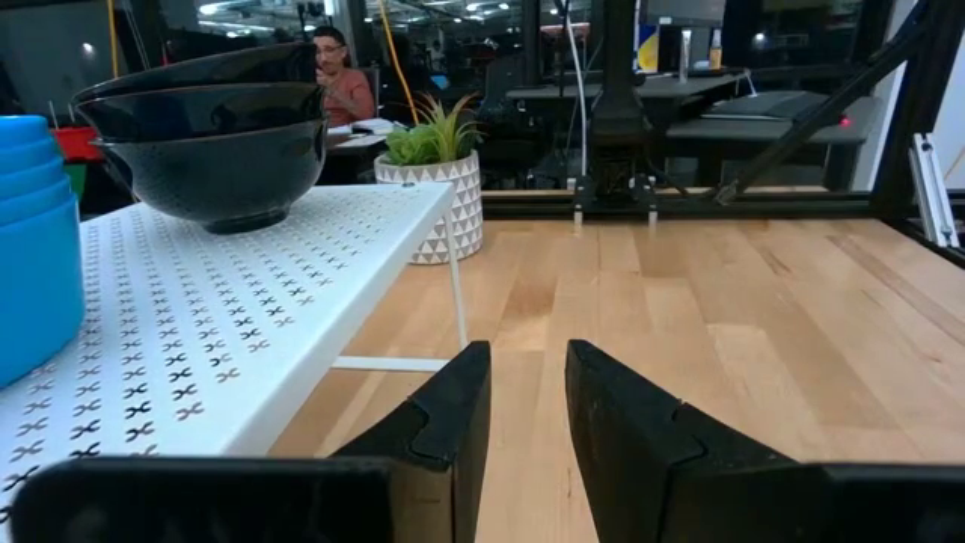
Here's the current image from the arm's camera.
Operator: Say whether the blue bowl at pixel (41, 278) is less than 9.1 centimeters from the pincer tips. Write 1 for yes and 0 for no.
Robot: 0
